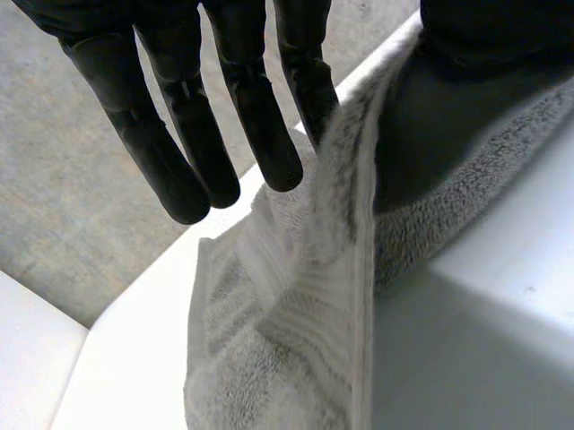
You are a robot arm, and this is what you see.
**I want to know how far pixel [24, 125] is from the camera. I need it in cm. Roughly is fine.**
53 cm

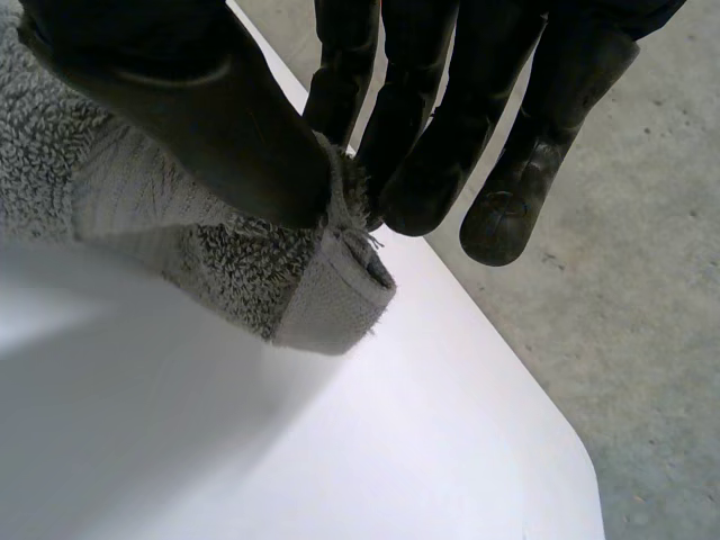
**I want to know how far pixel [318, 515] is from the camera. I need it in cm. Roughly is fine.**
21 cm

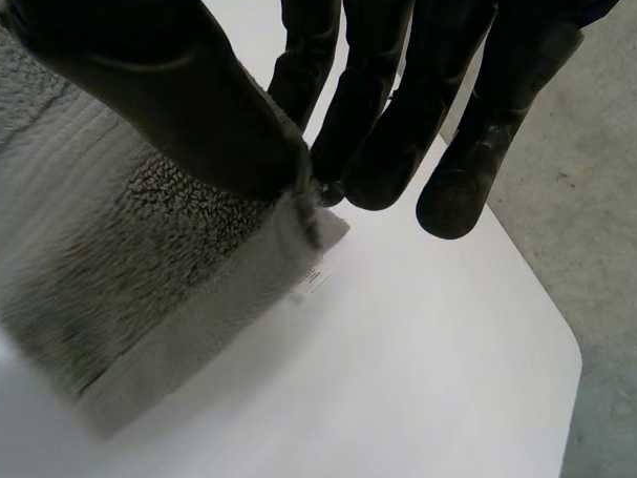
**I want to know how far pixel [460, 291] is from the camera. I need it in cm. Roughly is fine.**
44 cm

